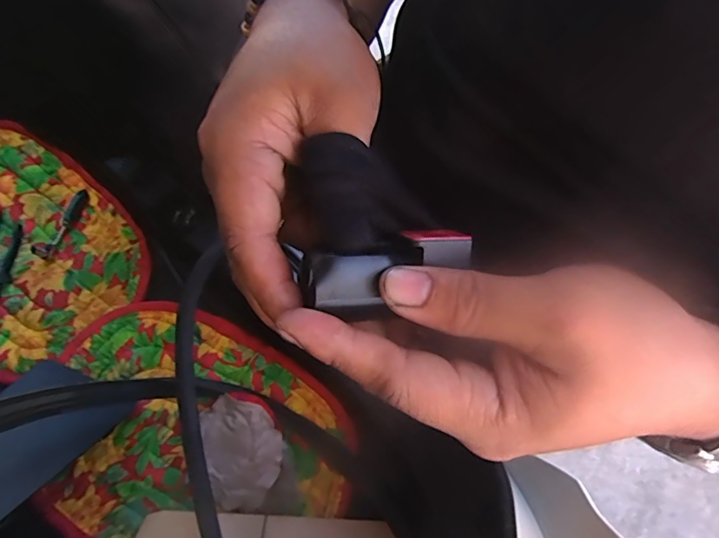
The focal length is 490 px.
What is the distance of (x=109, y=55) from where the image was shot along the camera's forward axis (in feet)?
2.002

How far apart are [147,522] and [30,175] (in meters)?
0.609

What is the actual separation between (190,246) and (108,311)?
17.8cm

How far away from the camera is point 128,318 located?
784mm

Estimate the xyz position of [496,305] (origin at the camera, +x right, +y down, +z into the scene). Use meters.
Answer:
(0.045, 0.012, 0.162)

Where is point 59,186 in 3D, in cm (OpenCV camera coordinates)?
(-51.3, -14.2, 83.6)

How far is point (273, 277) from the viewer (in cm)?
18.1

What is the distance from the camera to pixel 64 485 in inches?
27.85

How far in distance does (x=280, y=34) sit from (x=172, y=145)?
597 millimetres

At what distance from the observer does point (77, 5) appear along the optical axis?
1.756 ft

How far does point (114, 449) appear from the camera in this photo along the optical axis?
728 millimetres

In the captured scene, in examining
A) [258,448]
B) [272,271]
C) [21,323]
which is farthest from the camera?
[21,323]

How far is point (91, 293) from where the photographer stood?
79.9 centimetres

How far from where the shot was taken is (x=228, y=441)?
0.697m

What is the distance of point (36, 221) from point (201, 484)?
20.98 inches

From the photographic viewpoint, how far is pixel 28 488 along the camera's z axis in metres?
0.597

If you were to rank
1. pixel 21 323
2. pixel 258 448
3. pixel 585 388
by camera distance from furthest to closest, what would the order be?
pixel 21 323 → pixel 258 448 → pixel 585 388

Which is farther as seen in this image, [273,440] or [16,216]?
[16,216]

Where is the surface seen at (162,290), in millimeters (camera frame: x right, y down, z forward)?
(-318, 34, 791)

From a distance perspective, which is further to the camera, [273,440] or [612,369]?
[273,440]

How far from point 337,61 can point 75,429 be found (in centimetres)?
67.0

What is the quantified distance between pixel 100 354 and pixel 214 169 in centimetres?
70.9
